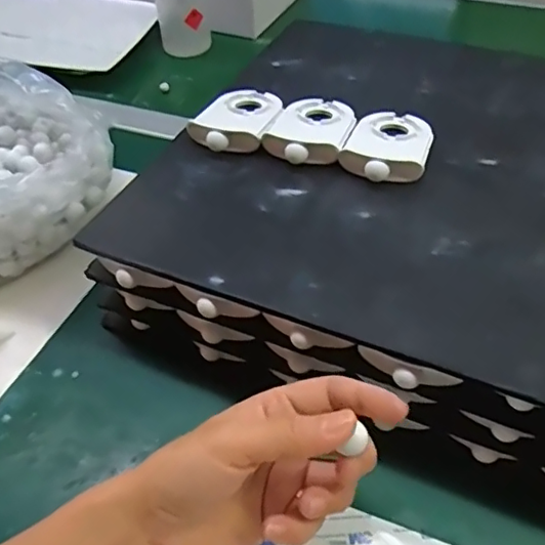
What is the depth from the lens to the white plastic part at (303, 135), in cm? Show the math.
Opposite edges: (264, 132), (351, 132)
Actual size parallel to the image plane ≈ 6.6 cm
Size in pixels = 351 - 264 = 87 px
Focal length ≈ 580 px
Distance from the camera = focal length × actual size / size in pixels = 580 × 6.6 / 87 = 44.0 cm
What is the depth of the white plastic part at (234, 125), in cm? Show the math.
Opposite edges: (188, 121), (273, 121)
Actual size parallel to the image plane ≈ 6.7 cm
Size in pixels = 273 - 188 = 85 px
Distance from the camera = focal length × actual size / size in pixels = 580 × 6.7 / 85 = 45.7 cm
